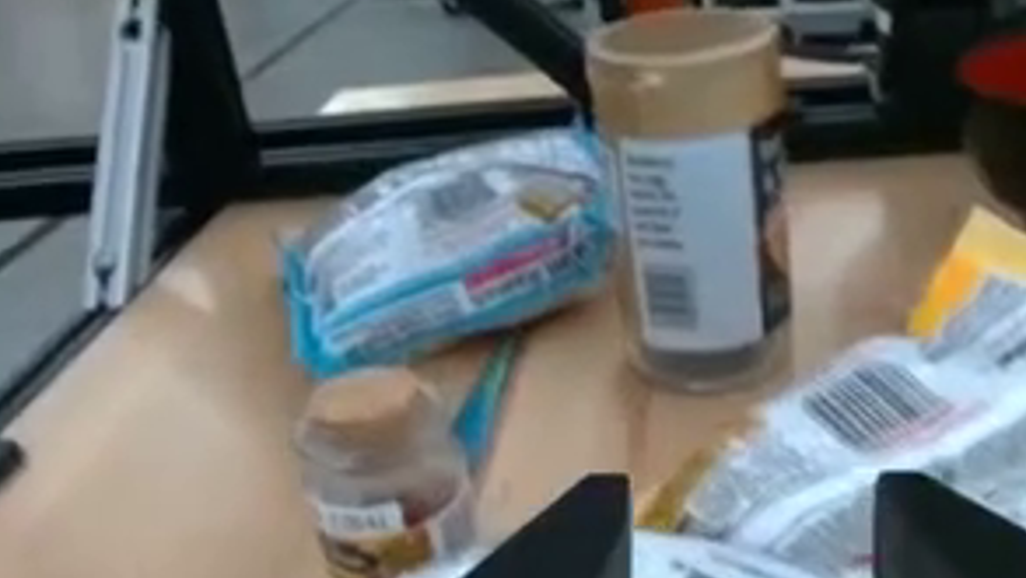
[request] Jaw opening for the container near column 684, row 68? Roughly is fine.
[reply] about 0.05 m
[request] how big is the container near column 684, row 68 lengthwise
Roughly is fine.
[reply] about 0.12 m
